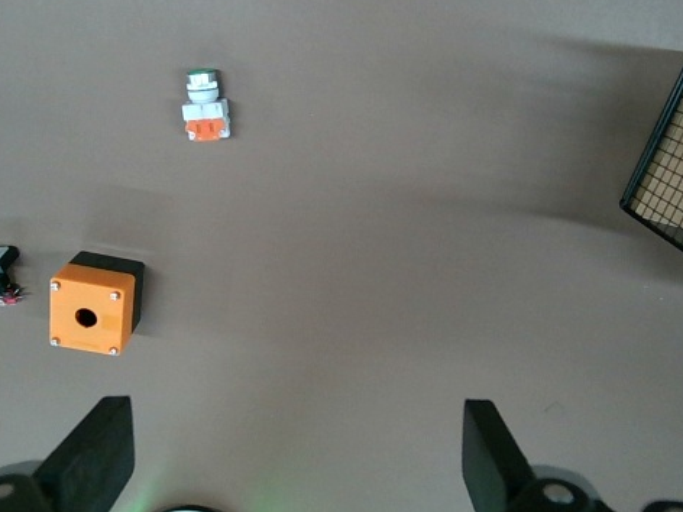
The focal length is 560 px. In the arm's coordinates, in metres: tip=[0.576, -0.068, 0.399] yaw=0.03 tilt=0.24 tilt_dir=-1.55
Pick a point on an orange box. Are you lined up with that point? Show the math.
Orange box: at (96, 307)
Where the gripper would land: (322, 150)
Error right in the picture ≈ -0.222 m
Error up in the picture ≈ -0.139 m
Picture right, in the arm's axes = (cos(yaw), sin(yaw)) = (cos(0.03), sin(0.03)) = (1.000, 0.030)
Picture up, in the arm's axes = (-sin(yaw), cos(yaw)) = (-0.030, 1.000)
Move = error right × picture right + error up × picture up = -0.222 × (1.000, 0.030) + (-0.139) × (-0.030, 1.000) = (-0.218, -0.146) m
Goal = tip + move = (0.576, -0.068) + (-0.218, -0.146) = (0.358, -0.214) m
Distance to move = √((-0.218)² + (-0.146)²) = 0.262 m
Lined up (within 0.02 m)? 0.262 ≥ 0.02, so no
